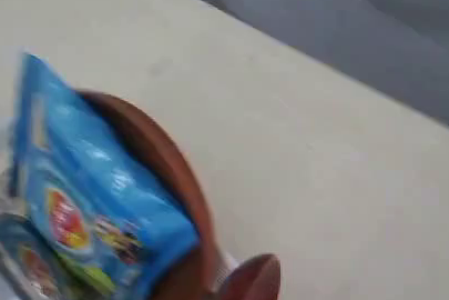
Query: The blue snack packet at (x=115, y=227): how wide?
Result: roughly 115mm
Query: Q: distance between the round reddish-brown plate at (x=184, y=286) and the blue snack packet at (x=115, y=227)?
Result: 58mm
